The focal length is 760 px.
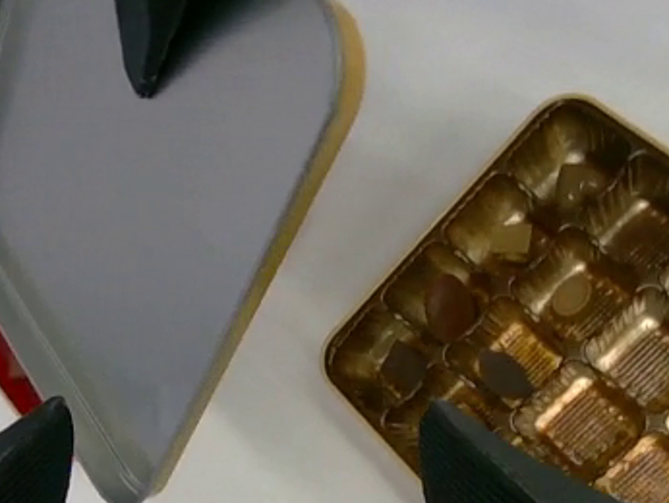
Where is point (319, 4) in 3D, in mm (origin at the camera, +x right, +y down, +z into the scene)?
(-4, -55, 176)

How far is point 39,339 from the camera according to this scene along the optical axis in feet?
0.963

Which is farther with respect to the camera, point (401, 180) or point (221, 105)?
point (401, 180)

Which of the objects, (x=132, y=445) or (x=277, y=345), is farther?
(x=277, y=345)

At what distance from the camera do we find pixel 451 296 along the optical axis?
385 millimetres

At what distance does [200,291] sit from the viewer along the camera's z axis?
0.218 meters

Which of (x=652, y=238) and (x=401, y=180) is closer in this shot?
(x=652, y=238)

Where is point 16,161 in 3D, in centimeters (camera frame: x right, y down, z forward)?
(-13.3, -3.8, 31.0)

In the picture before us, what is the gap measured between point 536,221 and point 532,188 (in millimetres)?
16

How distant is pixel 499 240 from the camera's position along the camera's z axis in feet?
1.267

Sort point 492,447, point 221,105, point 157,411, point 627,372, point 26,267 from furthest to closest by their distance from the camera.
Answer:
point 627,372 → point 26,267 → point 157,411 → point 221,105 → point 492,447

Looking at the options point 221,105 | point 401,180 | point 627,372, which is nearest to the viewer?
point 221,105

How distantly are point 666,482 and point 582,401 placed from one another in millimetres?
50

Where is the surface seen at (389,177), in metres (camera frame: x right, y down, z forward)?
(0.031, -0.042, 0.448)

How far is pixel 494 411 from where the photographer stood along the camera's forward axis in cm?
37.3

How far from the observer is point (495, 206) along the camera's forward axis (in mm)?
383

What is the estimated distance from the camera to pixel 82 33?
0.867ft

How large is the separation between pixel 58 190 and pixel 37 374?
72mm

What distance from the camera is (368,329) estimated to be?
0.385m

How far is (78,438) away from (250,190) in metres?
0.125

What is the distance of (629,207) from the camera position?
0.375 metres

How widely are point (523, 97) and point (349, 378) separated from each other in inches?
7.10
